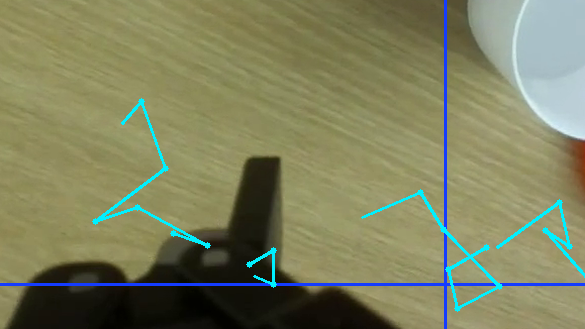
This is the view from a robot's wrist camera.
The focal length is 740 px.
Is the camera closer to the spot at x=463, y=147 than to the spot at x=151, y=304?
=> No.
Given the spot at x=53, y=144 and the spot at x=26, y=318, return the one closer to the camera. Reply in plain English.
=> Closer: the spot at x=26, y=318
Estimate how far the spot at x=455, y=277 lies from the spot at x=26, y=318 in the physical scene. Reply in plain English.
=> Straight line: 30.4 centimeters.
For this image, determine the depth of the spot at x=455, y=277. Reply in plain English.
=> 38.2 centimeters, roughly.
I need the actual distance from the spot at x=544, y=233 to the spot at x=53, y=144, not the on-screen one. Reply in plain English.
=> About 24.4 centimeters, straight-line.
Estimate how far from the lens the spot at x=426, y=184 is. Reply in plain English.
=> It's about 36.3 centimeters away.
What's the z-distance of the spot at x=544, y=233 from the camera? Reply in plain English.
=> It's 37.2 centimeters away.
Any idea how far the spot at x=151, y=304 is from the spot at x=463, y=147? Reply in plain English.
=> I get 26.3 centimeters.
